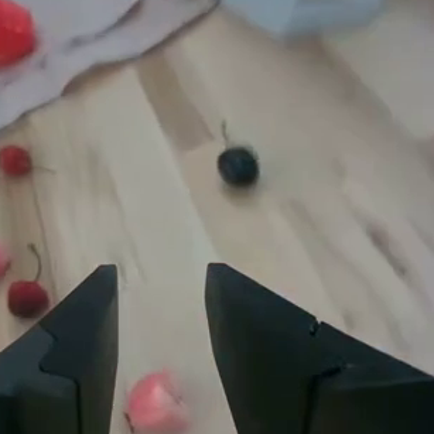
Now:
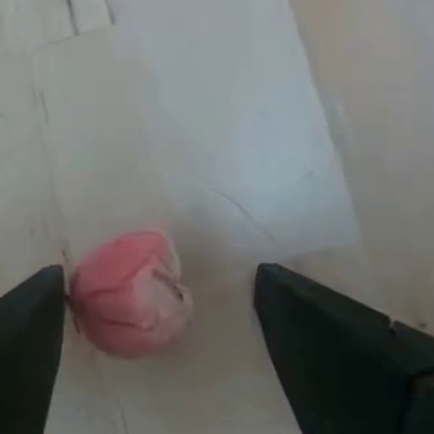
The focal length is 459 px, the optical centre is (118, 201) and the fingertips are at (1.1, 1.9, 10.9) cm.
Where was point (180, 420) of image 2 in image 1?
out of view
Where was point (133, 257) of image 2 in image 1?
[152, 380]
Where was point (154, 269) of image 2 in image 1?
[163, 388]
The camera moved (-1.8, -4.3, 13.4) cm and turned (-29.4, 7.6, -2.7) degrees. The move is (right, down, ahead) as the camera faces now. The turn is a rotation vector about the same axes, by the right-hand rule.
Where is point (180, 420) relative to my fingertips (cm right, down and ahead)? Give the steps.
Match in image 1: out of view, so can't triangulate
Estimated depth ~ 11.2 cm
Right of the camera = (x - centre x) * depth / focal length = (180 - 118) * 11.2 / 459 = 1.5 cm
Down from the camera = (y - centre y) * depth / focal length = (420 - 201) * 11.2 / 459 = 5.3 cm
Offset = (right, down, depth) - fingertips = (1.5, 5.3, 11.2) - (1.1, 1.9, 10.9) = (0.4, 3.4, 0.3) cm
Between the fingers? no
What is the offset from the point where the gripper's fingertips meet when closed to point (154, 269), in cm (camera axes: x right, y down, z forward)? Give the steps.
Match in image 1: (163, 388)
Lens distortion: small
Corrected for the turn = (163, 388) rotated by (29.4, -7.6, 2.7) degrees = (97, 143)
Disparity in y = 143 - 269 = -126 px
Pixels from centre = 143 - 201 = -58 px
Depth = (focal length * move down - pixels from centre * move ahead) / disparity = (459 * (-4.3) - (-58) * 13.4) / (-126) = (-1973.7 - (-777.2)) / (-126) = -1196.5 / (-126) = 9.5 cm
Right of the camera = (x - centre x) * depth / focal length = (154 - 118) * 9.5 / 459 = 0.7 cm
Down from the camera = (y - centre y) * depth / focal length = (269 - 201) * 9.5 / 459 = 1.4 cm
Offset = (right, down, depth) - fingertips = (0.7, 1.4, 9.5) - (1.1, 1.9, 10.9) = (-0.4, -0.5, -1.4) cm
Between the fingers? yes
